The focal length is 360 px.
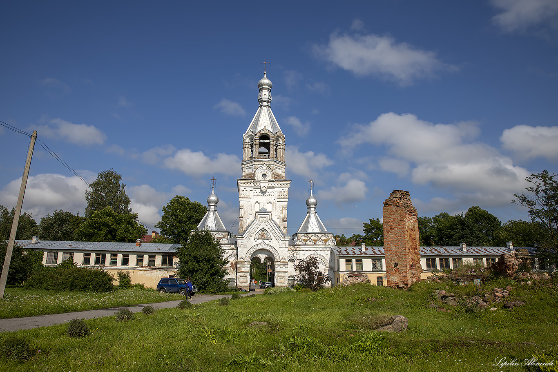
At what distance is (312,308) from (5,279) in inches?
495

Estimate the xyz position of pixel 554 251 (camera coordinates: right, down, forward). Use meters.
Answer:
(23.50, 5.60, 30.38)

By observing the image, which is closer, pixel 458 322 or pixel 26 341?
pixel 26 341

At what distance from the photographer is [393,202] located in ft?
56.5

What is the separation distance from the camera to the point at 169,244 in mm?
36219

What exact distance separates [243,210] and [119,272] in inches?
525

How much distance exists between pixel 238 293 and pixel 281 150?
62.1 feet

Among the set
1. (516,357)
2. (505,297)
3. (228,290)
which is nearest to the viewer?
(516,357)

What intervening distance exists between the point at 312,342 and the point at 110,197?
47.2 m

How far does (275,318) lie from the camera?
11.1 metres

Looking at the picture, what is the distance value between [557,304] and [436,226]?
141 feet

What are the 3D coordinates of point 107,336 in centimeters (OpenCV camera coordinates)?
(-396, 347, 824)

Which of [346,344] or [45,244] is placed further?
[45,244]

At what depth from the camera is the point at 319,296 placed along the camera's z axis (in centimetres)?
1727

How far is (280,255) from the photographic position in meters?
34.1

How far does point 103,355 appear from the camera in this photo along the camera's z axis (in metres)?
6.80

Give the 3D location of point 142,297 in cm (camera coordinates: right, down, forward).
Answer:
(-748, 613, 1953)

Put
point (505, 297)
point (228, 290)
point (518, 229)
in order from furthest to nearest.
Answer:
point (518, 229) > point (228, 290) > point (505, 297)

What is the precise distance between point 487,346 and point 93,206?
49734mm

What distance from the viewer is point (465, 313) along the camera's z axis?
39.3 feet

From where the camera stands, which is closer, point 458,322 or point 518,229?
point 458,322

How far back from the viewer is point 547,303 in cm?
1152

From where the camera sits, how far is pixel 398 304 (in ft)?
44.2
